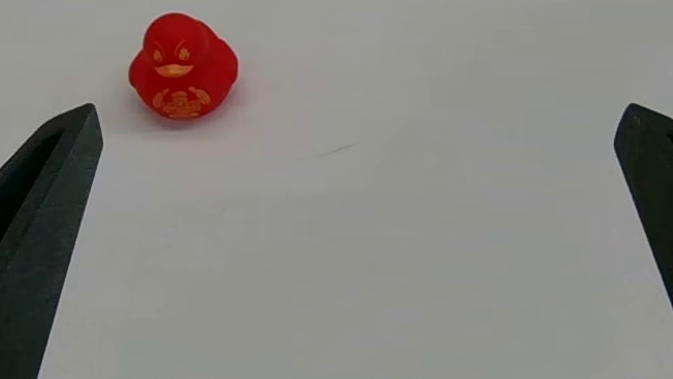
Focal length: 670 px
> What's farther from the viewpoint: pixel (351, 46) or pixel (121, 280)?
pixel (351, 46)
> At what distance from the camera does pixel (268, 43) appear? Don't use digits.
forty-one centimetres
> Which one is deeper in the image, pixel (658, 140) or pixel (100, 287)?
pixel (100, 287)
